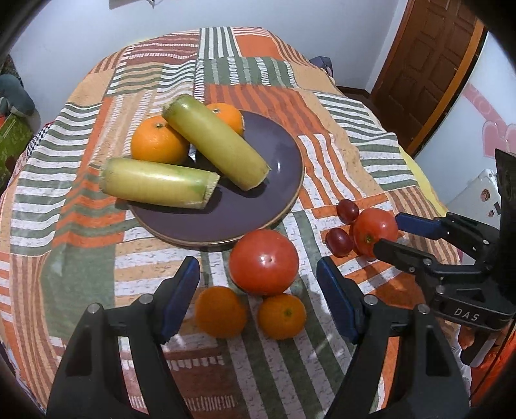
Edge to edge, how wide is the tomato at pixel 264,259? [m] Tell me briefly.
In reality, the tomato at pixel 264,259 is 0.046 m wide.

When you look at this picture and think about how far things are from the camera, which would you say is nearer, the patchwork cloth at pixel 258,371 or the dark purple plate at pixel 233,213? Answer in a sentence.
For the patchwork cloth at pixel 258,371 versus the dark purple plate at pixel 233,213, closer to the camera is the patchwork cloth.

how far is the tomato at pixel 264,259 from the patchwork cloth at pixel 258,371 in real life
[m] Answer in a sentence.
The direct distance between the patchwork cloth at pixel 258,371 and the tomato at pixel 264,259 works out to 0.084 m.

